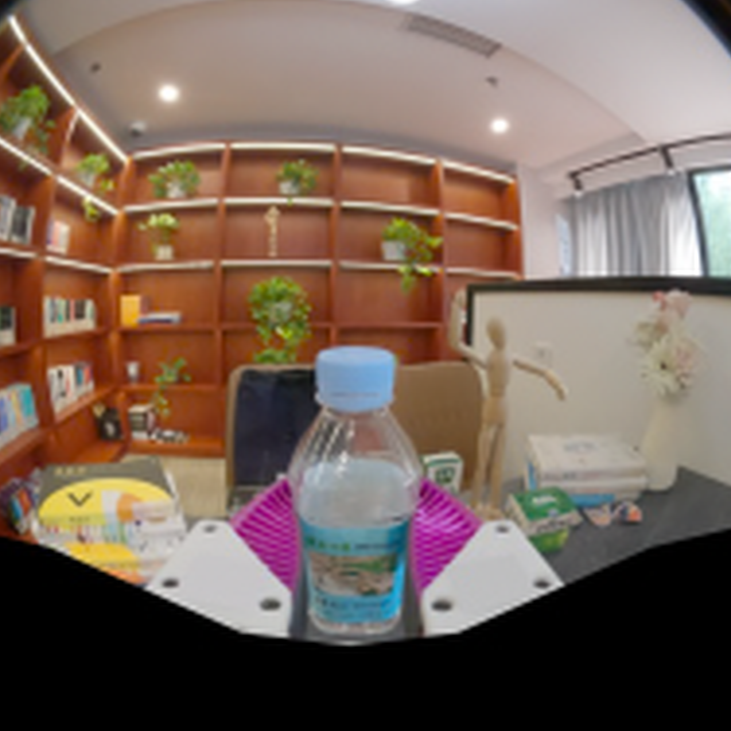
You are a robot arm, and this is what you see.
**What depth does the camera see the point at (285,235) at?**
Depth: 7.2 ft.

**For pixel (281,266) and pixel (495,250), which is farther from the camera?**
Pixel (495,250) is further away.

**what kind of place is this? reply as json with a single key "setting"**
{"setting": "indoor office or study"}

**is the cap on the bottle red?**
no, the cap is light blue.

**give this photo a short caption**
water bottle held up in a book-lined office

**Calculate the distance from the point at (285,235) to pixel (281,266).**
Just about 0.7 ft.

